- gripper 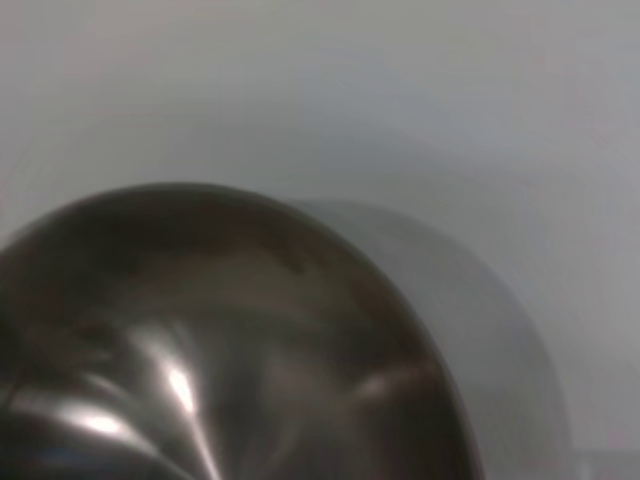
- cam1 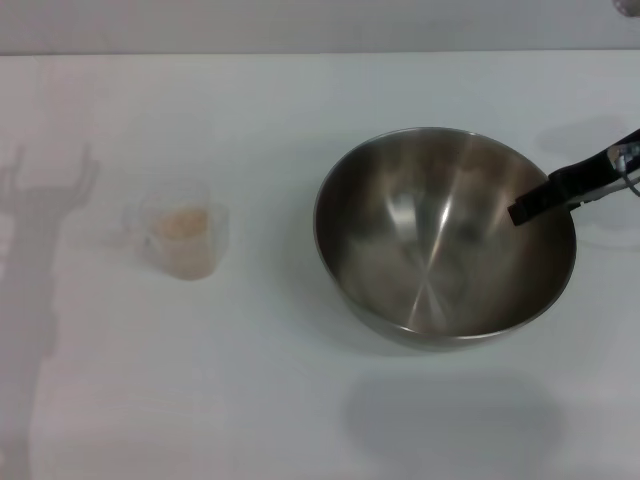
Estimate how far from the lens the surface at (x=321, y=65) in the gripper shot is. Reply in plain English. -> 0.287 m, roughly.
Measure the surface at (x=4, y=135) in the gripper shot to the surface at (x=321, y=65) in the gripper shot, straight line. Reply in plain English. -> 0.172 m or so.
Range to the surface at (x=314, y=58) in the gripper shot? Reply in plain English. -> It's roughly 0.288 m from the lens.
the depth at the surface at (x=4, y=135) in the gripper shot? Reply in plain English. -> Close to 0.320 m.
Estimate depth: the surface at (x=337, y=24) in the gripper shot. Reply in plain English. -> Looks like 0.288 m.
